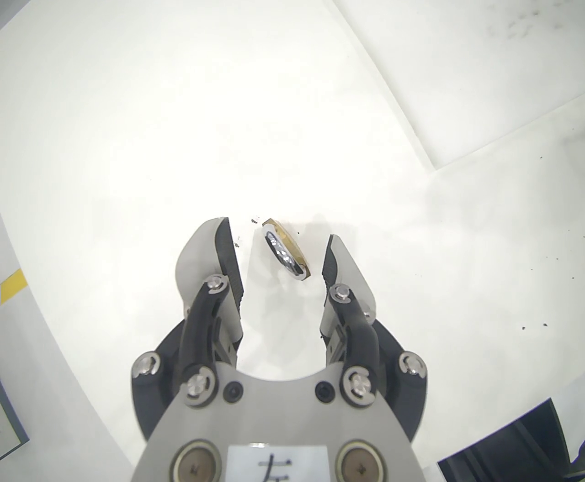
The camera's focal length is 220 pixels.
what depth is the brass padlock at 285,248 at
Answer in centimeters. 13.8 centimeters
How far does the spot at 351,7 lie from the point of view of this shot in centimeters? 15.3 centimeters
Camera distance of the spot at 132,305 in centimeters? 18.3 centimeters
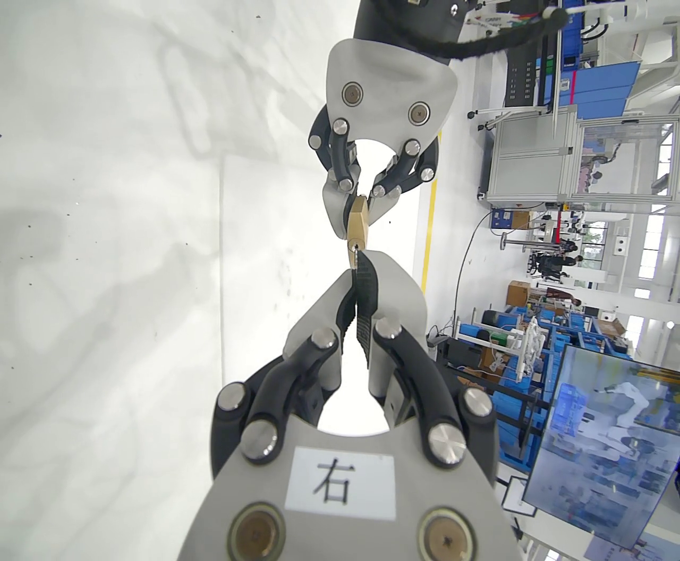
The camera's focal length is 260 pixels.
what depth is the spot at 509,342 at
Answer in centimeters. 328.1 centimeters
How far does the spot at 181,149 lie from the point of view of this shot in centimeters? 20.0 centimeters
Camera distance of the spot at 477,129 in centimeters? 273.4 centimeters
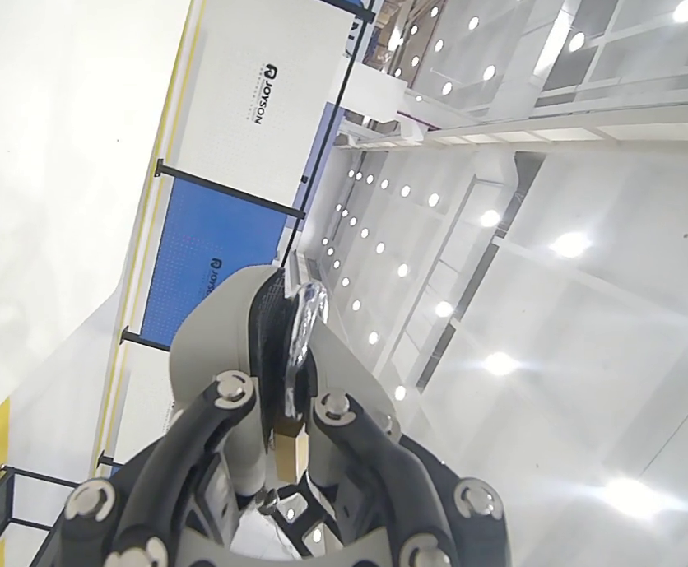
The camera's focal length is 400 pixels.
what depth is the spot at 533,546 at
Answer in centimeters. 667.0 centimeters
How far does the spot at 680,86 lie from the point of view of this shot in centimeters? 677.6 centimeters
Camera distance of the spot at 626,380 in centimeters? 638.6 centimeters
